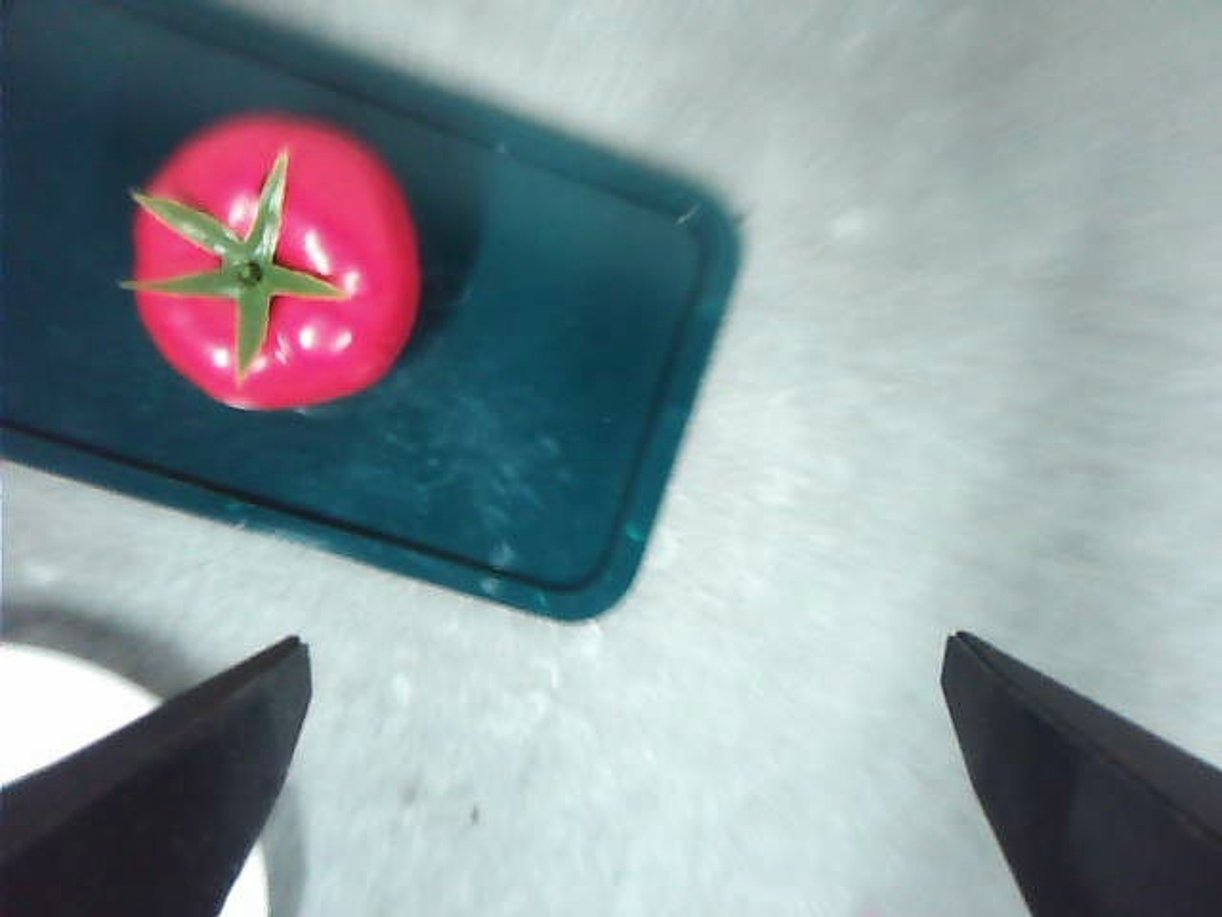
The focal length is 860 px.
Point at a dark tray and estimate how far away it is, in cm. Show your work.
Position in the image: (499, 472)
Edges: (256, 526), (389, 73)
Span in the image = √((389 - 256)² + (526 - 73)²) = 472 px
Real span ≈ 16.2 cm
Depth = focal length · real span / span in the image = 860 · 16.2 / 472 = 29.5 cm
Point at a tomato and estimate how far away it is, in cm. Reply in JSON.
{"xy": [277, 256], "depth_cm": 23.4}
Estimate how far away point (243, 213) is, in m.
0.23
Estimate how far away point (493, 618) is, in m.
0.31
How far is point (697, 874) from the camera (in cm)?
33.0
